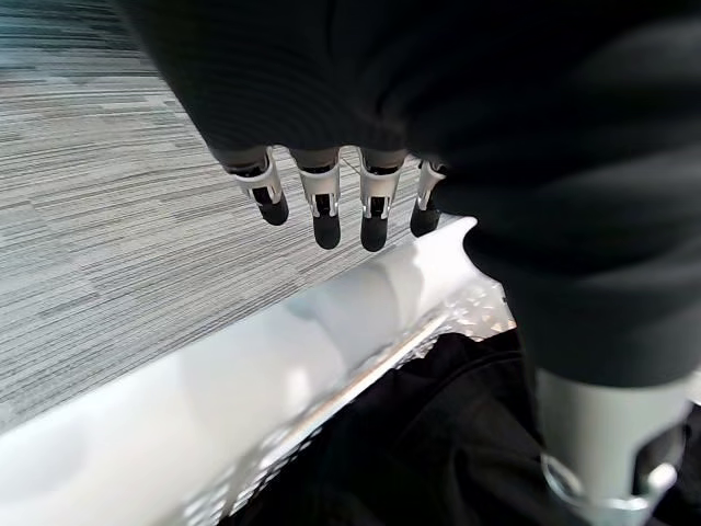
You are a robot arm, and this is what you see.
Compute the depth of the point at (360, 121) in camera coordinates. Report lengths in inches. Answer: 2.9 inches
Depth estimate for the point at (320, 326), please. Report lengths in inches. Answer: 5.6 inches
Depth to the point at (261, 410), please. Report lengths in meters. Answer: 0.122 meters
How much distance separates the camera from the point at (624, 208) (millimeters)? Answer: 47 millimeters
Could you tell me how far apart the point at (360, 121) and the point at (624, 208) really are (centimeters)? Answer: 5.0 centimeters
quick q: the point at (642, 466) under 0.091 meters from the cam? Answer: Yes
